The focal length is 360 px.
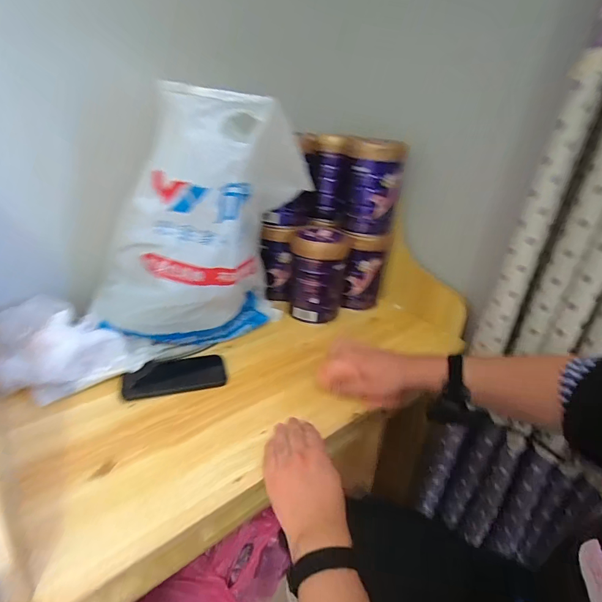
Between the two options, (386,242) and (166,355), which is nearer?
(166,355)

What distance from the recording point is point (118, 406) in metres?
0.556

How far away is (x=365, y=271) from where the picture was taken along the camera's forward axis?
2.798 ft

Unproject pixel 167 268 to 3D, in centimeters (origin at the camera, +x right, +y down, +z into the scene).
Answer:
(-21.3, -5.2, 57.3)

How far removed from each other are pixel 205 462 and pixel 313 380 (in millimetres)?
231

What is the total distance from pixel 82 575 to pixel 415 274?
79.6cm

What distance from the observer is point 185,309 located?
1.980 feet

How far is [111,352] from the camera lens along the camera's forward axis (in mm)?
598

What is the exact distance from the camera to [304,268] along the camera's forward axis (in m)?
0.759

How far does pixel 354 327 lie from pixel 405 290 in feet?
0.589

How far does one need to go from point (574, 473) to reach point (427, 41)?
0.694m

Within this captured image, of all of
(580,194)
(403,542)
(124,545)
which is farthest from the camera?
(403,542)

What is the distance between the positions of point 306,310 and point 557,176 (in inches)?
19.71

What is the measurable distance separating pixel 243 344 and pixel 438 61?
1.806 feet

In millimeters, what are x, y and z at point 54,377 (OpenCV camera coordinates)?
(-375, 117, 549)

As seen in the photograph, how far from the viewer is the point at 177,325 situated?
0.627 metres

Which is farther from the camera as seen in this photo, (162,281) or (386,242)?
(386,242)

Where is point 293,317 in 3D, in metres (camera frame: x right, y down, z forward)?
(-0.017, 0.037, 0.823)

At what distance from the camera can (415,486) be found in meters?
0.949

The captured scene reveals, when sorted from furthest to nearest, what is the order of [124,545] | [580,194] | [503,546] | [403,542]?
1. [503,546]
2. [403,542]
3. [580,194]
4. [124,545]

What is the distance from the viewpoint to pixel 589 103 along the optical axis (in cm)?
45.9

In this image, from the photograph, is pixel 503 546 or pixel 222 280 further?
pixel 503 546

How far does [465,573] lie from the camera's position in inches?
22.43
